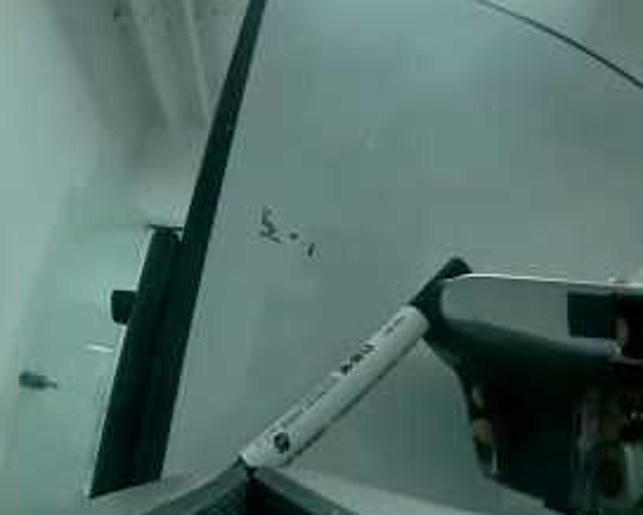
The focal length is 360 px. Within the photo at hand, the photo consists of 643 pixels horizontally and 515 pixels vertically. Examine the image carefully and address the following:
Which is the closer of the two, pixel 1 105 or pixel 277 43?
pixel 277 43

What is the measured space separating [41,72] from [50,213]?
2.589 feet

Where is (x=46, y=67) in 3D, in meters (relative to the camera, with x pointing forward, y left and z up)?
(1.457, 1.404, 1.080)

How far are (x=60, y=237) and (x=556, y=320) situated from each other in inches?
89.75

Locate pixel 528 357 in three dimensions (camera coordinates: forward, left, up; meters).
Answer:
(0.143, -0.089, -0.040)

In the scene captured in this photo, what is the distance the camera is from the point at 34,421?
1437 mm

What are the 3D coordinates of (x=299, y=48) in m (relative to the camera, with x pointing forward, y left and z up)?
(0.382, 0.018, 0.238)

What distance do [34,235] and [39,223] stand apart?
0.073m

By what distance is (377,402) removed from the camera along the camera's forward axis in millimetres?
235

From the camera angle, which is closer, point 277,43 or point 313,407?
point 313,407

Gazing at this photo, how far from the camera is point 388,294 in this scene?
273 mm

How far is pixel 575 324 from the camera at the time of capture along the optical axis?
13.7 cm

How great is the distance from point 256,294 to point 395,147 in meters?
0.200

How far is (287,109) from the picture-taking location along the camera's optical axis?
1.088 ft

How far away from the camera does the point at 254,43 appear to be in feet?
1.208

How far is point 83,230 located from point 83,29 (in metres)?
1.286

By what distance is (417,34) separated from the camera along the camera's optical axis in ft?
1.506

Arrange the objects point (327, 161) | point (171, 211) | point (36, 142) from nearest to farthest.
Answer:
point (327, 161) → point (36, 142) → point (171, 211)

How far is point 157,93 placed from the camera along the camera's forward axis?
2.524 meters

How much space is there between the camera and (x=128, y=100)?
239.1cm

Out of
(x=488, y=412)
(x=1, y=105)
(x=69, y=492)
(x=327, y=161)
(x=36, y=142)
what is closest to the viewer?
(x=488, y=412)

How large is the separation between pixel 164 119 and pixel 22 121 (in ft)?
4.983

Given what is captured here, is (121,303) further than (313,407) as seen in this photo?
Yes
